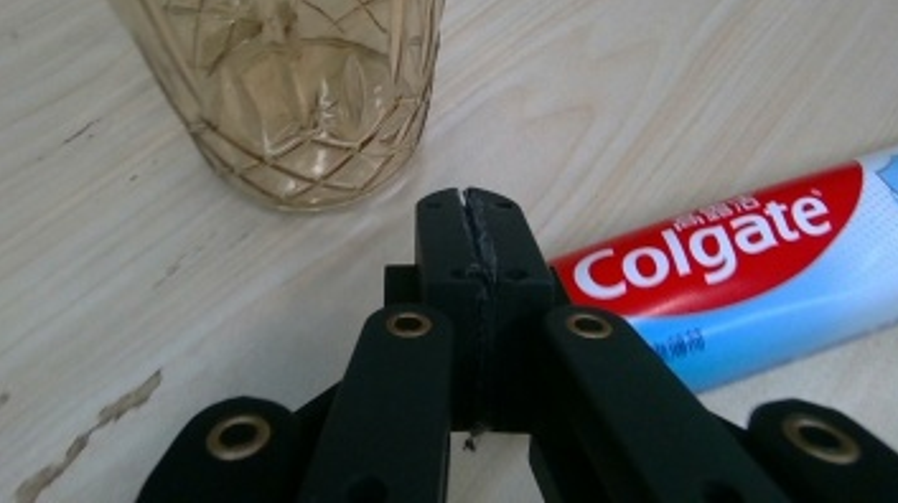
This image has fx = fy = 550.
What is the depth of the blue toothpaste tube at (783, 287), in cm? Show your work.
True span ≈ 3.9 cm
Edges: (752, 194), (805, 353)
Apparent span = √((805 − 752)² + (353 − 194)²) = 168 px
Distance from the camera = focal length × true span ÷ apparent span = 550 × 3.9 ÷ 168 = 12.8 cm
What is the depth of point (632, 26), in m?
0.201
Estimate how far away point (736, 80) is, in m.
0.191
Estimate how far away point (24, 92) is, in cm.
17.8
